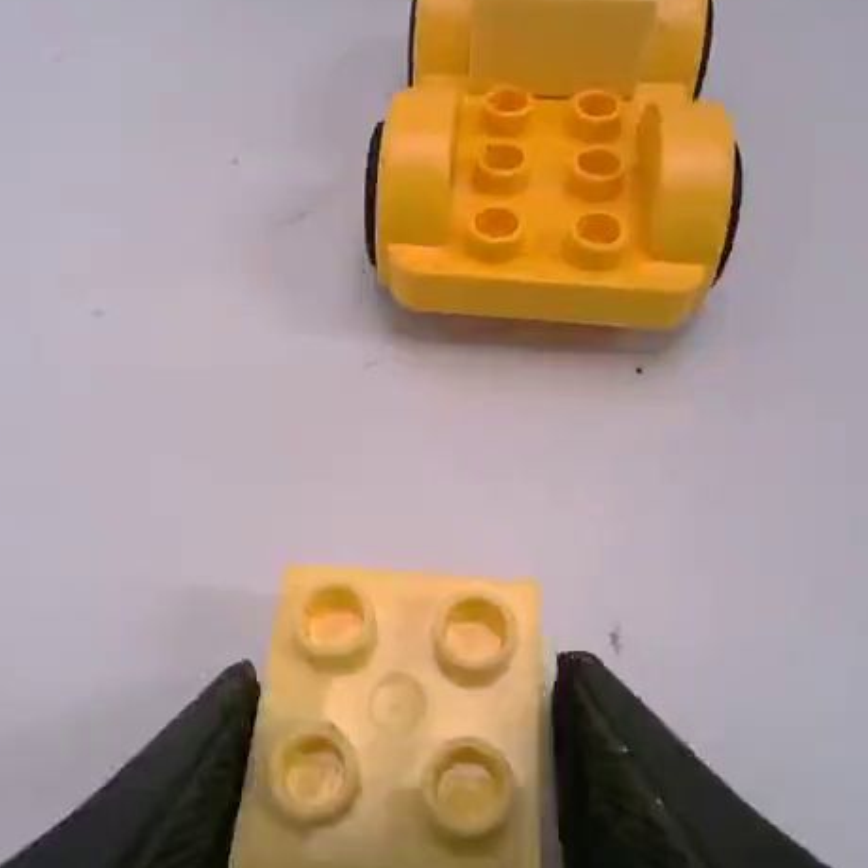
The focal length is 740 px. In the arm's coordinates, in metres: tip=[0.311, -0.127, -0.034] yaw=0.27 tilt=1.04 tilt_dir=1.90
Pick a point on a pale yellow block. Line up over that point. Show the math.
Pale yellow block: at (395, 704)
Spot straight below the gripper: (412, 699)
Offset right in the picture ≈ 0.000 m
Offset up in the picture ≈ -0.004 m
Picture right, in the arm's axes = (cos(yaw), sin(yaw)) = (cos(0.27), sin(0.27)) = (0.964, 0.267)
Picture up, in the arm's axes = (-sin(yaw), cos(yaw)) = (-0.267, 0.964)
Move = offset right × picture right + offset up × picture up = 0.000 × (0.964, 0.267) + (-0.004) × (-0.267, 0.964) = (0.001, -0.004) m
New position = tip + move = (0.311, -0.127) + (0.001, -0.004) = (0.312, -0.131) m
Length of the move = √(0.001² + (-0.004)²) = 0.004 m
Lined up already (within 0.02 m)? 0.004 < 0.02, so yes
